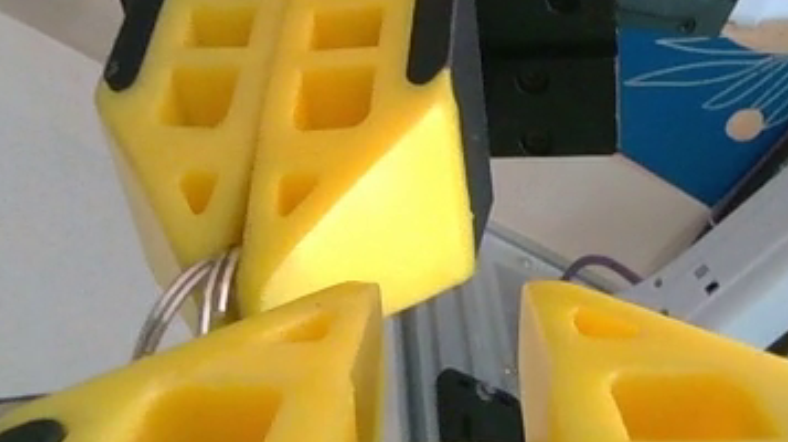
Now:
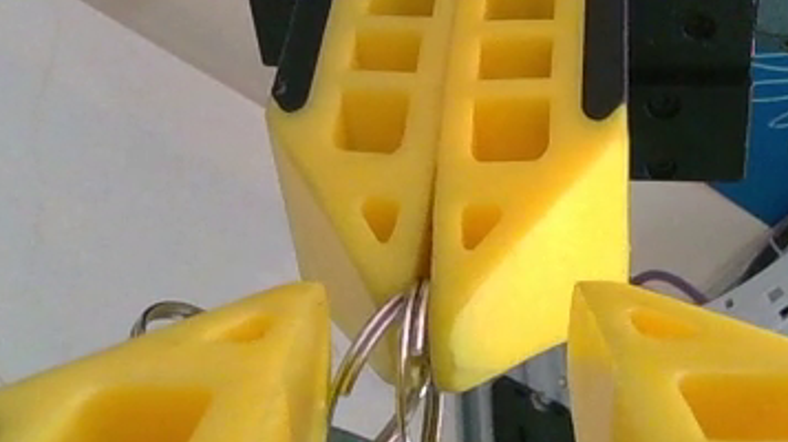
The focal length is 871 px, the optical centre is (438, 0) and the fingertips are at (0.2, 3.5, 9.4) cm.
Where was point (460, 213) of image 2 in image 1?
[277, 181]
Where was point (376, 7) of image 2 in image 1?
out of view
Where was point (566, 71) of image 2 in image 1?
[393, 39]
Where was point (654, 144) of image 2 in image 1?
[527, 120]
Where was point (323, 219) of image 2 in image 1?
[142, 195]
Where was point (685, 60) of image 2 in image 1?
[552, 35]
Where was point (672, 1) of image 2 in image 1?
out of view
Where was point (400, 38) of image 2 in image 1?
[235, 15]
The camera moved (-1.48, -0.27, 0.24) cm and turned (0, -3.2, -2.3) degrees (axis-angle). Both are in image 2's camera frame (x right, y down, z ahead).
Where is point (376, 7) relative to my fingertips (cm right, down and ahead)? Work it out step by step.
Match in image 1: out of view, so can't triangulate
Depth by eye ≈ 13.8 cm
Right of the camera = (x - centre x) · depth / focal length = (376 - 438) · 13.8 / 871 = -1.0 cm
Down from the camera = (y - centre y) · depth / focal length = (7 - 0) · 13.8 / 871 = 0.1 cm
Offset = (right, down, depth) - fingertips = (-1.0, 0.1, 13.8) - (0.2, 3.5, 9.4) = (-1.2, -3.4, 4.4) cm
Between the fingers? no
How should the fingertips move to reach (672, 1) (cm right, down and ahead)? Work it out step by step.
Match in image 1: out of view, so can't triangulate
Depth by eye ≈ 16.6 cm
Right of the camera = (x - centre x) · depth / focal length = (672 - 438) · 16.6 / 871 = 4.5 cm
Down from the camera = (y - centre y) · depth / focal length = (1 - 0) · 16.6 / 871 = 0.0 cm
Offset = (right, down, depth) - fingertips = (4.5, 0.0, 16.6) - (0.2, 3.5, 9.4) = (4.3, -3.5, 7.2) cm
Between the fingers? no
